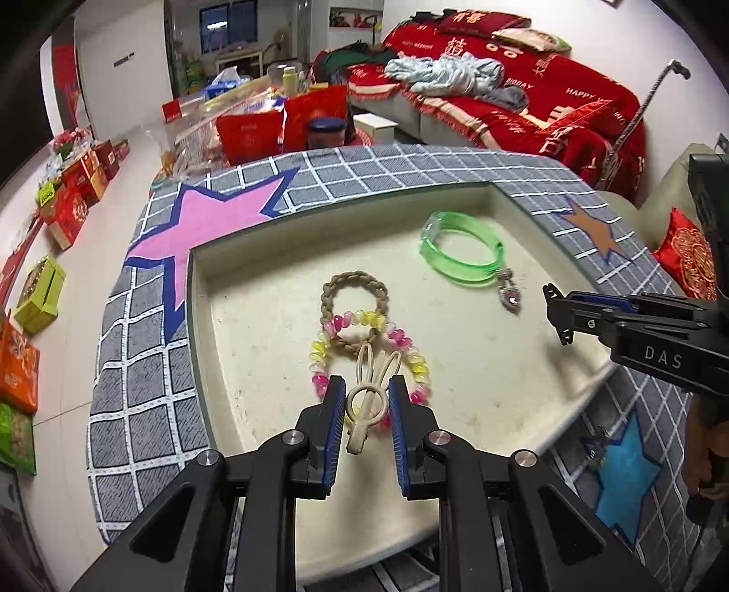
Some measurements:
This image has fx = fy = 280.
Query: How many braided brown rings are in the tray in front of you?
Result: There is one braided brown ring in the tray.
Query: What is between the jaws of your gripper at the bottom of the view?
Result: A small beige clip-like piece with a ring
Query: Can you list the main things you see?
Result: I see a cream tray holding a green bracelet with a charm, a beaded bracelet, a braided brown ring and a beige clip-like piece, plus a patterned tablecloth with stars, another black gripper, and a red-covered sofa behind.
Query: Compared with the shallow cream tray at [205, 328], is the small pendant at [510, 296] farther from the camera? Write 1 for yes and 0 for no.
Result: 1
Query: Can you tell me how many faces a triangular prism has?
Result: A triangular prism has five faces.
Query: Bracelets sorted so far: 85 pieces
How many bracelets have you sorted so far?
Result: I have sorted 85 bracelets so far.
